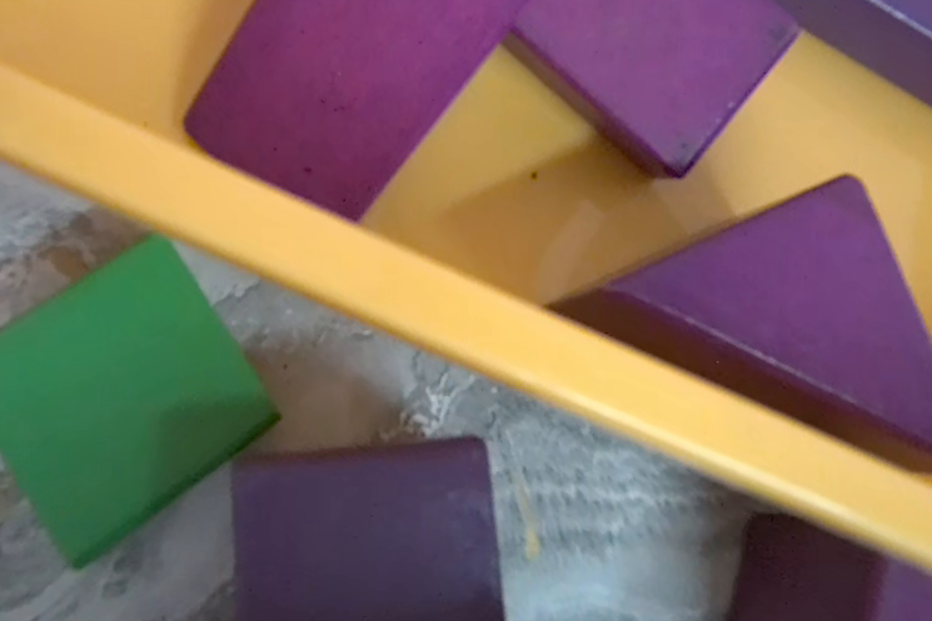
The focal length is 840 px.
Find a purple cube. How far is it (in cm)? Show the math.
Pixel: (367, 587)
Edge pixels: (236, 610), (501, 585)
Size in pixels = √((501 − 236)² + (610 − 585)²) = 266 px
True size ≈ 3.0 cm
Distance = focal length × true size / size in pixels = 840 × 3.0 / 266 = 9.5 cm
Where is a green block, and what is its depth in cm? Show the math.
Pixel: (113, 397)
Edge pixels: (51, 298), (180, 495)
Size in pixels = √((180 − 51)² + (495 − 298)²) = 235 px
True size ≈ 2.8 cm
Distance = focal length × true size / size in pixels = 840 × 2.8 / 235 = 10.0 cm
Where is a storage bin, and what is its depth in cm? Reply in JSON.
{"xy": [388, 260], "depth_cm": 6.4}
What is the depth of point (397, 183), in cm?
13.2
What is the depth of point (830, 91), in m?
0.154
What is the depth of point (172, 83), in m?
0.128
